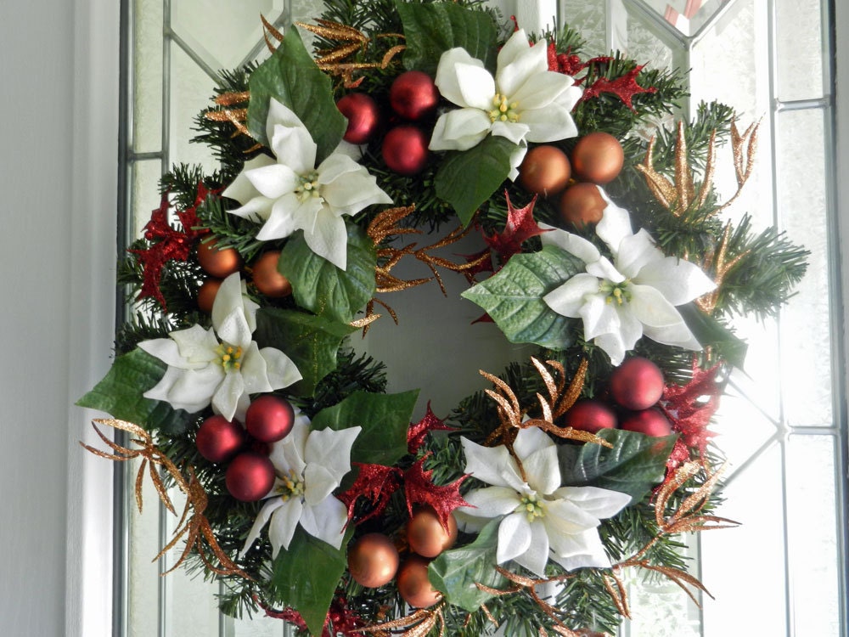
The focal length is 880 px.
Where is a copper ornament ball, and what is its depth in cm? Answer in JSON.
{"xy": [373, 560], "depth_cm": 63.7}
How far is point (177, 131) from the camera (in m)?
0.865
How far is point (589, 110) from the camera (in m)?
0.672
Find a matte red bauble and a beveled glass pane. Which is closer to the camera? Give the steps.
Matte red bauble: pixel (637, 384), depth ~ 63.2 cm
Beveled glass pane: pixel (814, 285), depth ~ 75.5 cm
Comparison: 63.2 < 75.5
Closer: matte red bauble
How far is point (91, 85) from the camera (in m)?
0.842
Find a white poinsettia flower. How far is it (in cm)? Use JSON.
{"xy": [626, 288], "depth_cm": 64.0}
